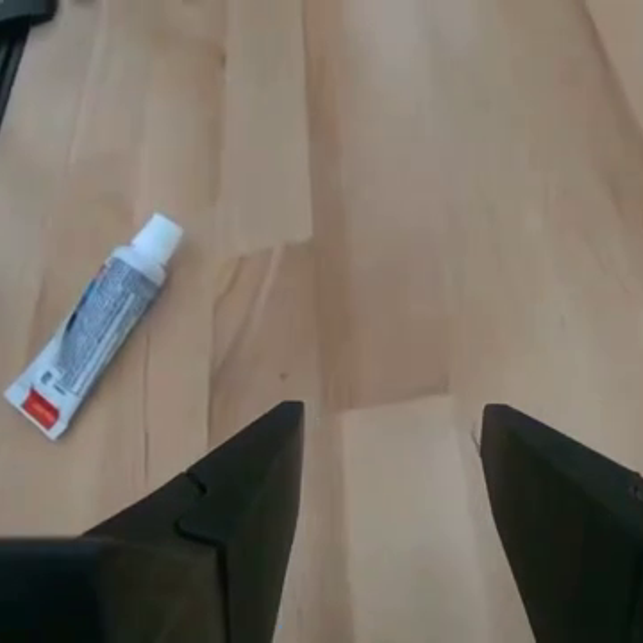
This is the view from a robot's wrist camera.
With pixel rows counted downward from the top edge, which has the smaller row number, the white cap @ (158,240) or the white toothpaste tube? The white cap
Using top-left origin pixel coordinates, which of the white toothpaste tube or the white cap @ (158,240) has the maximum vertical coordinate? The white toothpaste tube
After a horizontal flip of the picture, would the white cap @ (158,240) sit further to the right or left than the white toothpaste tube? Left
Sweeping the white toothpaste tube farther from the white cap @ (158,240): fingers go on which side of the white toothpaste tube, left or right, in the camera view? Right
